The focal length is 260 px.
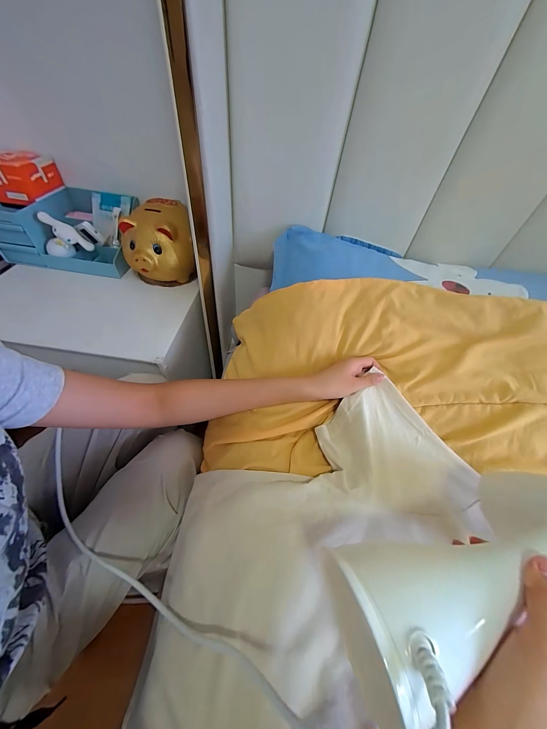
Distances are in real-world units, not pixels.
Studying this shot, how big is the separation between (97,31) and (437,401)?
2.802 ft

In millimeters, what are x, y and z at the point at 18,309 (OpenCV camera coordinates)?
(-626, -135, 641)

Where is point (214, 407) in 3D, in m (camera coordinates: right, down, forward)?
(-0.089, 0.065, 0.394)

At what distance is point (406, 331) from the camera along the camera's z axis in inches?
16.37

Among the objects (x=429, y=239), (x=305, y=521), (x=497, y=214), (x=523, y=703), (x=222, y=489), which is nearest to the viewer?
(x=523, y=703)

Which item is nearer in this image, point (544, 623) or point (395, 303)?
point (544, 623)

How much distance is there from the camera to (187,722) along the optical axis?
240 mm

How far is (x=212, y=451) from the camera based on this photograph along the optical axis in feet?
1.321

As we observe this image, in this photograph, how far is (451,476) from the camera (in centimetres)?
36.1

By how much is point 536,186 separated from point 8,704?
3.341ft

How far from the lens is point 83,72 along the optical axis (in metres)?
0.525

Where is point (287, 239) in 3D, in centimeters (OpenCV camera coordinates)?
(3.0, -25.6, 53.5)

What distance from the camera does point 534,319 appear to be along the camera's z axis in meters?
0.399

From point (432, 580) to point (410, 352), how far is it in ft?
0.961

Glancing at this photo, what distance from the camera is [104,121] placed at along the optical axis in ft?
1.957

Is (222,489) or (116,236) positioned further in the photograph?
(116,236)

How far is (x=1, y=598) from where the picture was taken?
0.728 ft

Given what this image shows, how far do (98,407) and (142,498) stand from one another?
0.151 meters

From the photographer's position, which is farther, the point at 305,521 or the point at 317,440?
the point at 317,440

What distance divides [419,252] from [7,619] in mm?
791

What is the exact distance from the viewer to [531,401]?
369mm

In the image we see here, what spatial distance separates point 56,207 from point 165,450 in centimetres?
69.9

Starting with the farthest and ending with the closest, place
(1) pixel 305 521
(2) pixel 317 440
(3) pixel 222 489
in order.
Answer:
1. (2) pixel 317 440
2. (3) pixel 222 489
3. (1) pixel 305 521
